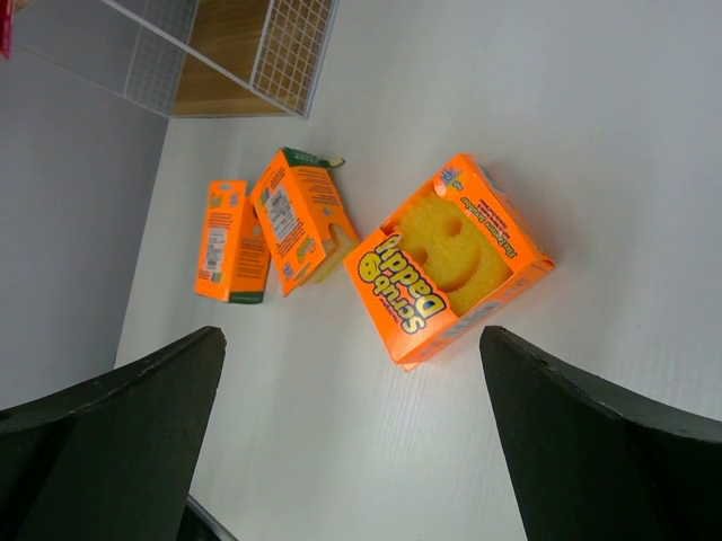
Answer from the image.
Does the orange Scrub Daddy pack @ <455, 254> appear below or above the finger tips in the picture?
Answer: above
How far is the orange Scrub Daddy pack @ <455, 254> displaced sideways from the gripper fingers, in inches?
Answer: right: 2.9
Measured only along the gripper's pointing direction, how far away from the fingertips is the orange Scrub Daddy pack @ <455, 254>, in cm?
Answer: 13.9
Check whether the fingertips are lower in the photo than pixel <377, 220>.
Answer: yes
